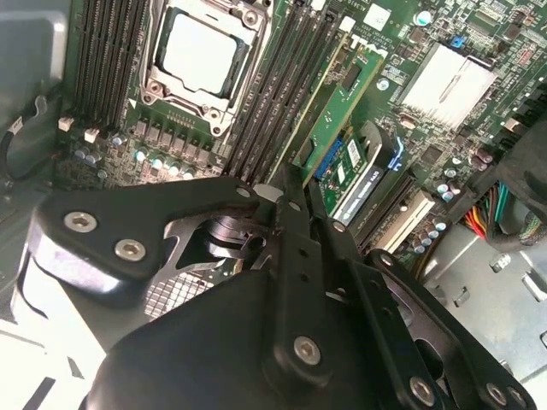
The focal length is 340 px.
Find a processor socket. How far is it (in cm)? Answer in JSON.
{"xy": [209, 42], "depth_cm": 22.2}
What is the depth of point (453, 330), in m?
0.098
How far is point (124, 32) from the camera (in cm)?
22.9
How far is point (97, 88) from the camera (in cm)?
25.1
